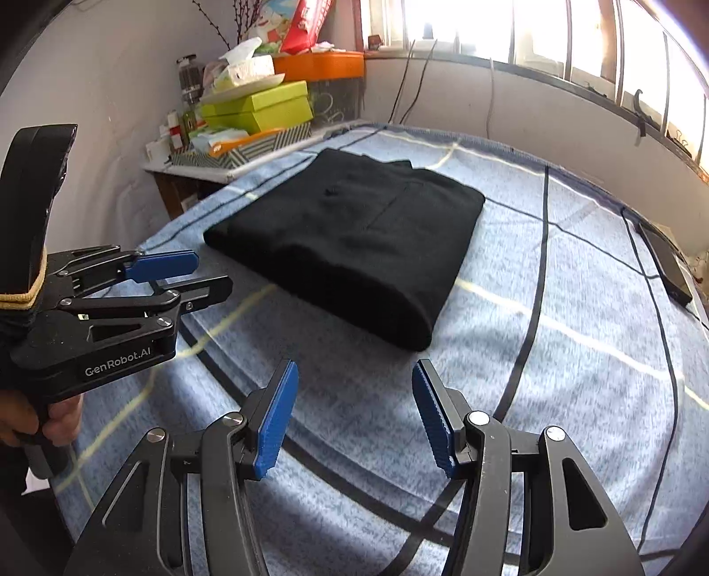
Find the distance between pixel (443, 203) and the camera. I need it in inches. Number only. 8.3
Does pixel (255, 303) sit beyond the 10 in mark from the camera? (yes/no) no
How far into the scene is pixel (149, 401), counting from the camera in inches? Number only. 5.1
